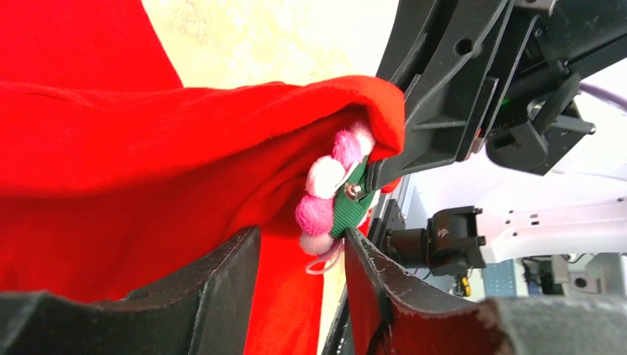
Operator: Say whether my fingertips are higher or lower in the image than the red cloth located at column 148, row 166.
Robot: lower
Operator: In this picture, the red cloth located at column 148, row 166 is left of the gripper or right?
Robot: left
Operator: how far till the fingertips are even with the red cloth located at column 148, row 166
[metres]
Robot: 0.006 m
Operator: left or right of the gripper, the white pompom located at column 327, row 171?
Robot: right
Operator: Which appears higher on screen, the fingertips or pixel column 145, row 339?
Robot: the fingertips
